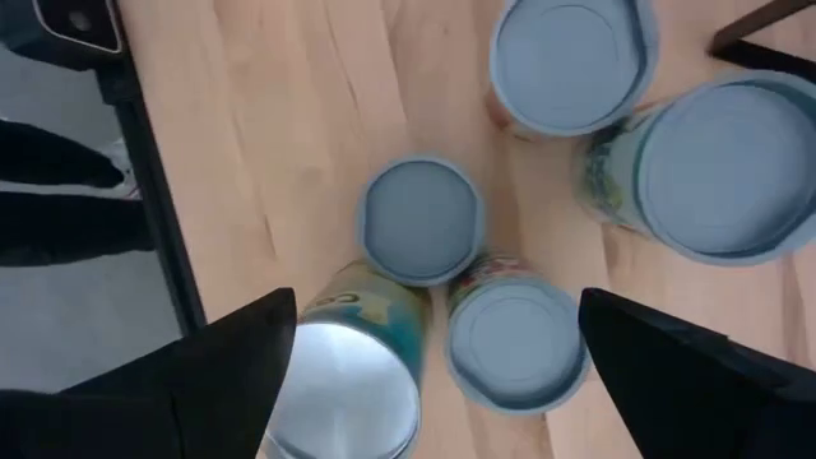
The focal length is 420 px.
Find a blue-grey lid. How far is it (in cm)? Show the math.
Pixel: (421, 222)
Edges: (376, 176), (466, 267)
Span in pixels = √((466 - 376)² + (267 - 176)²) = 128 px
Actual span ≈ 6.3 cm
Distance = focal length × actual span / span in pixels = 420 × 6.3 / 128 = 20.7 cm
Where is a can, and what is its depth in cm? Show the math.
Pixel: (695, 174)
Edges: (695, 88), (695, 259)
Span in pixels = 259 - 88 = 171 px
Actual span ≈ 5.8 cm
Distance = focal length × actual span / span in pixels = 420 × 5.8 / 171 = 14.2 cm
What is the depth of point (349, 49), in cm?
22.4
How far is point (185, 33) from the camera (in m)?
0.233
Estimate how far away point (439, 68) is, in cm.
22.1
